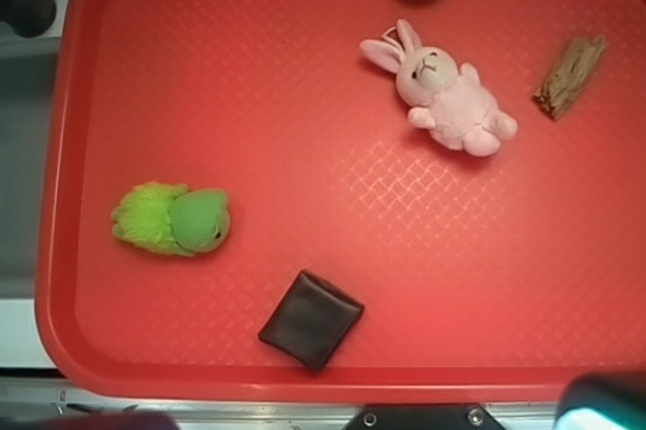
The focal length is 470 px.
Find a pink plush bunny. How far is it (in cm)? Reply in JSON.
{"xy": [442, 92], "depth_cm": 27.8}
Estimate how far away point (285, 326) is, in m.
0.27
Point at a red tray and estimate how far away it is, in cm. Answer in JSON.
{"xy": [576, 276], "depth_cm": 29.7}
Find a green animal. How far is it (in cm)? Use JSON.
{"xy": [173, 220], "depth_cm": 26.9}
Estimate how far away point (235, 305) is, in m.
0.29
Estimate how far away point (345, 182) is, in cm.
29.8
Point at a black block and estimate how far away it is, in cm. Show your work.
Location: (310, 319)
Edges: (290, 355), (335, 287)
Size in pixels = sqrt((335 - 290)**2 + (355 - 287)**2) = 82 px
Actual size ~ 4.6 cm
Distance = focal length * actual size / size in pixels = 470 * 4.6 / 82 = 26.4 cm
